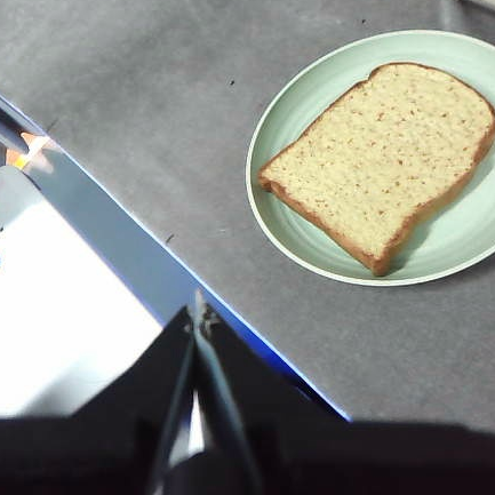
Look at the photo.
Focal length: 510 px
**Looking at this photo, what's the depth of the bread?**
About 35 centimetres.

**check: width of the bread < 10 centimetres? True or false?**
False.

